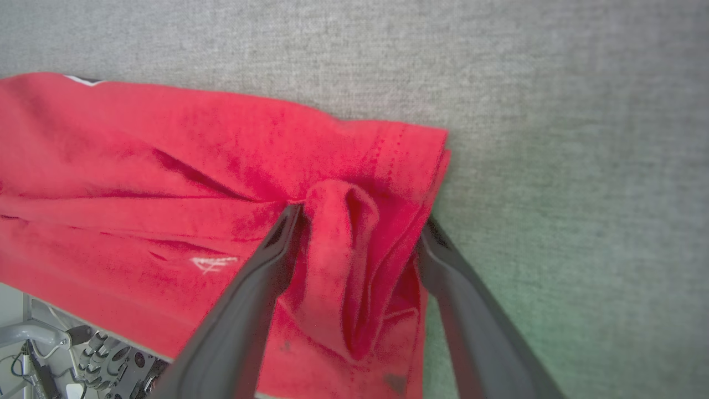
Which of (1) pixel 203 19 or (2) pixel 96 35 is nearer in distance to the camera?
(1) pixel 203 19

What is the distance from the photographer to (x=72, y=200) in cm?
13.6

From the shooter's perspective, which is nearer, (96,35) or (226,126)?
(226,126)

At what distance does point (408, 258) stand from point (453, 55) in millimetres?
65

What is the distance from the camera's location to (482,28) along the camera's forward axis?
79 millimetres

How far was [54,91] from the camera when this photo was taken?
0.436ft

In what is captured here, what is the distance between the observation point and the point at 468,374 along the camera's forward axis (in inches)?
2.38

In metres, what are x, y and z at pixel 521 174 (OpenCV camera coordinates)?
(0.051, -0.007, 0.081)

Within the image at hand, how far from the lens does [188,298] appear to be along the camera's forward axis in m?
0.13

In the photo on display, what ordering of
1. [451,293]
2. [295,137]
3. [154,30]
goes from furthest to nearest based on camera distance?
[154,30] → [295,137] → [451,293]

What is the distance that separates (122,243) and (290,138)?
11.6 centimetres

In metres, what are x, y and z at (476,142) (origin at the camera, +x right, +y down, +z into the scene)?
(0.038, -0.017, 0.084)

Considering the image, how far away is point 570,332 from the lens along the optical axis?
0.08 metres

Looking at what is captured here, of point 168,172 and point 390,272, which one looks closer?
point 390,272

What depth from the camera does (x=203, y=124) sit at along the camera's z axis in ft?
0.35

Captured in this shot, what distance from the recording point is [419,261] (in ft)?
0.29

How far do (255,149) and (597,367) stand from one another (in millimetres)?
137

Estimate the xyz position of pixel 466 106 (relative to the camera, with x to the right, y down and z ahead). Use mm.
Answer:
(35, -28, 83)

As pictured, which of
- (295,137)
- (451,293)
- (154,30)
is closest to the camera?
(451,293)

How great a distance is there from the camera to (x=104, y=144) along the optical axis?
12.8 centimetres

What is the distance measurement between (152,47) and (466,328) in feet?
0.53

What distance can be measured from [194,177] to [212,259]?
0.04 m

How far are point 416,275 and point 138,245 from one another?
0.14 m
